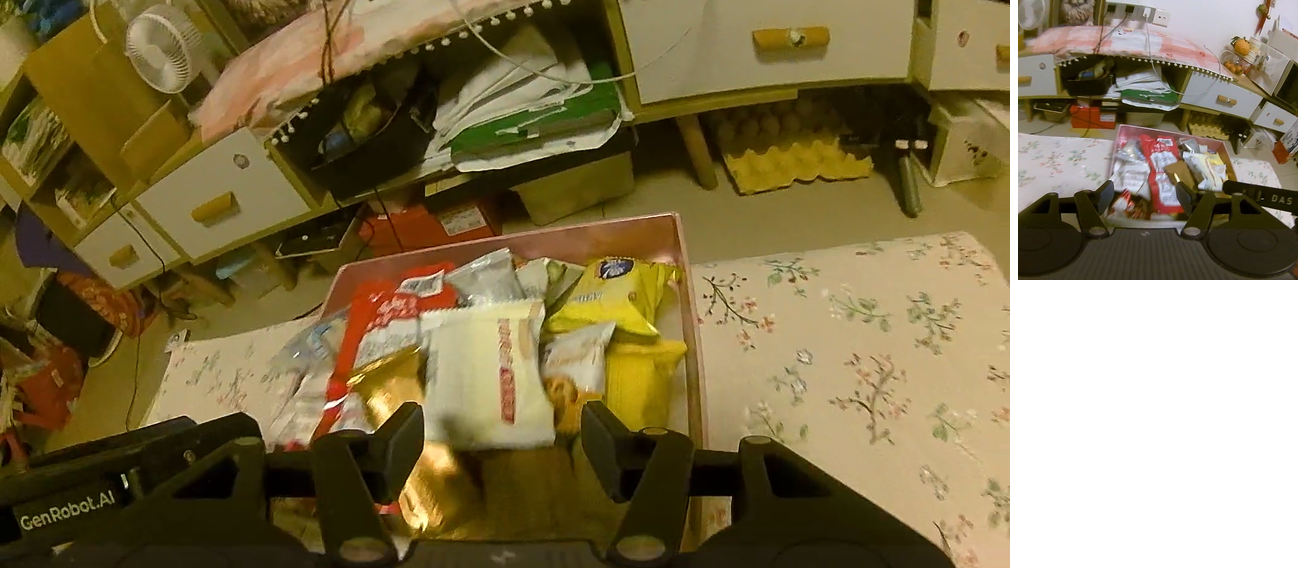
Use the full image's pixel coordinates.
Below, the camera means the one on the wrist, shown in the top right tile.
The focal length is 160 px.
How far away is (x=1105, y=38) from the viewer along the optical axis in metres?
0.496

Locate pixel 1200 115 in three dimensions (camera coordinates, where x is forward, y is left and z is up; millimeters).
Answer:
(999, -271, 157)

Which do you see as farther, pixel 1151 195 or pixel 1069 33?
pixel 1069 33

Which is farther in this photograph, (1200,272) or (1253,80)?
(1253,80)

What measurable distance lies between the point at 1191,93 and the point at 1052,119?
2.310 ft

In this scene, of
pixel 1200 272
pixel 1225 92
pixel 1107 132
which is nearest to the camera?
pixel 1200 272

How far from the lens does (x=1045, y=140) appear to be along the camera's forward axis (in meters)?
0.288

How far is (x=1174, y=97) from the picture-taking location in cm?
67.4

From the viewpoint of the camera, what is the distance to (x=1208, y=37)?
2.444 ft

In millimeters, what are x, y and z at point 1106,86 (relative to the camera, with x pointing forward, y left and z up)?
(605, 208, 222)

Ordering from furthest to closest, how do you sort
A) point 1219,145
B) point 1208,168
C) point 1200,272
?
point 1219,145 → point 1208,168 → point 1200,272

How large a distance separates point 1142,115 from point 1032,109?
60.2 cm

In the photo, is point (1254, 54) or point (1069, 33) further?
point (1254, 54)

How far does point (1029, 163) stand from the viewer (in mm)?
239

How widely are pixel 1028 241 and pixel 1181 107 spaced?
0.750m

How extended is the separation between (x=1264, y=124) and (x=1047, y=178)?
1085 millimetres

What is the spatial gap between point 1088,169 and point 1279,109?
1049 millimetres

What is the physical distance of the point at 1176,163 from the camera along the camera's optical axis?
0.820 feet

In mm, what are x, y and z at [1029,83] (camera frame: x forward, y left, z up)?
(491, 544, 254)

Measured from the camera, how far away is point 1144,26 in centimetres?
67.1

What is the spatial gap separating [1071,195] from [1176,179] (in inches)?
6.89

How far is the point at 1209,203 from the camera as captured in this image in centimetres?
8.5

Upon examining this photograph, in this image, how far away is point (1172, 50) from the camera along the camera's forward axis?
57.4 cm
